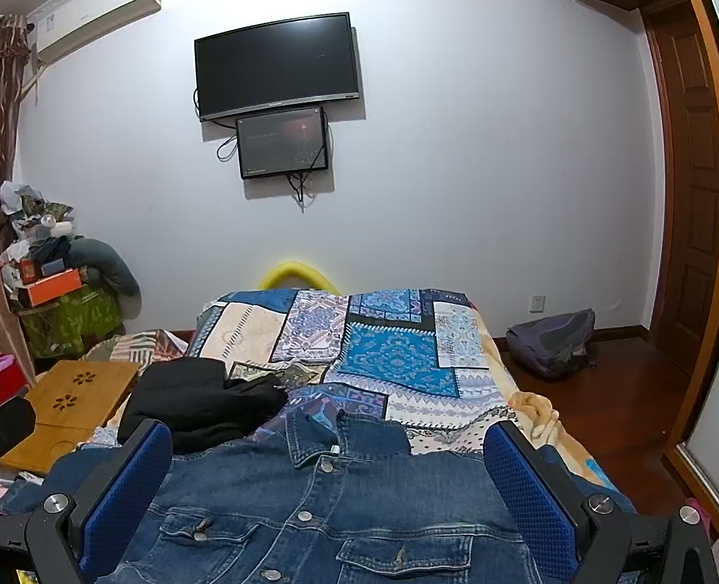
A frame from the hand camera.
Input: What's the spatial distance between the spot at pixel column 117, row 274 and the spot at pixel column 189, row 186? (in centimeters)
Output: It comes to 58.2 centimeters.
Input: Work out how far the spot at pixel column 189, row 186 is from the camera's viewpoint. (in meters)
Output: 1.599 meters.
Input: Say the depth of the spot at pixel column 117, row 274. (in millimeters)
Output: Somewhere near 1577 millimeters.
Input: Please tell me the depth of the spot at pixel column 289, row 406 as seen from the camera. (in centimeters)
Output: Approximately 60.8 centimeters.
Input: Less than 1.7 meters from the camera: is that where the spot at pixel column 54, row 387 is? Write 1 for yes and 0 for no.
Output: 1
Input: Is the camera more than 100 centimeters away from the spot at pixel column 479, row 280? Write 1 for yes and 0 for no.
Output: 1
